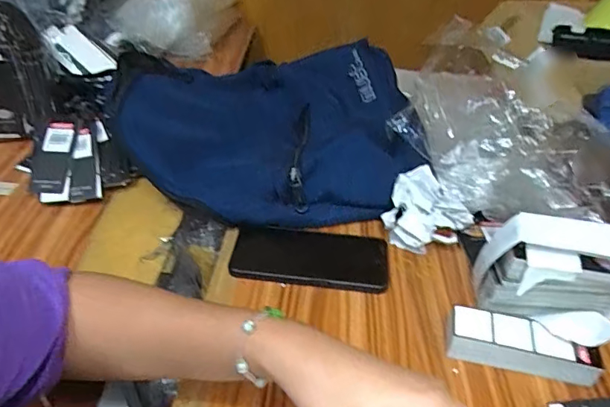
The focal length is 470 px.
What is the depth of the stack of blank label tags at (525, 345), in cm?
41.9
